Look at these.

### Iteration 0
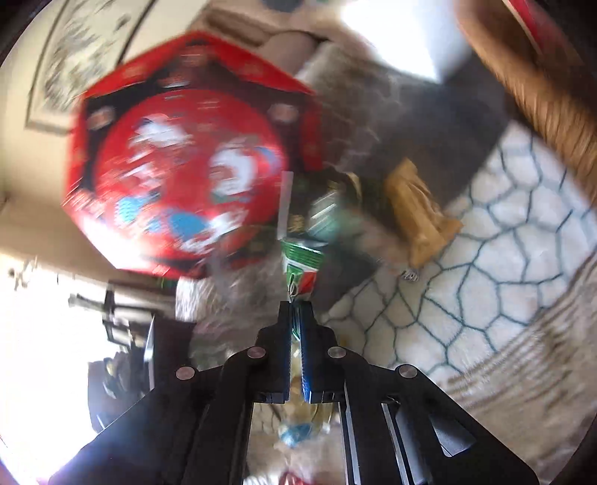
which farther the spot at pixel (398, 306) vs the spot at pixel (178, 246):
spot at pixel (178, 246)

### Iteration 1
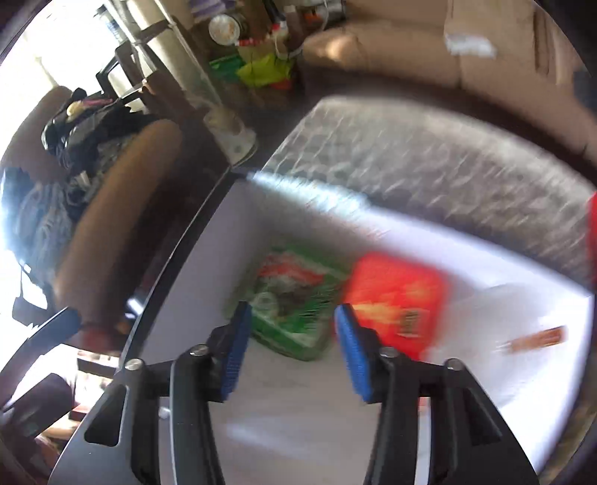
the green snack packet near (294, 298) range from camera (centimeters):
20
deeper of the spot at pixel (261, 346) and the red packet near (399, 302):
spot at pixel (261, 346)
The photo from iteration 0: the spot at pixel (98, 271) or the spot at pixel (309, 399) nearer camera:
spot at pixel (309, 399)
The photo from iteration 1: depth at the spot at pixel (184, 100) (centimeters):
57
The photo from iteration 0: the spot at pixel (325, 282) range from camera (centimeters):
20
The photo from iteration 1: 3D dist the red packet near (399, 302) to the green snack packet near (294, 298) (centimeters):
9
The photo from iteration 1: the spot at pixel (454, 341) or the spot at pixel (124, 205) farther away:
spot at pixel (124, 205)
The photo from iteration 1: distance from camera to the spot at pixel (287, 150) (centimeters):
34
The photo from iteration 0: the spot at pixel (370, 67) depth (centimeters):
20
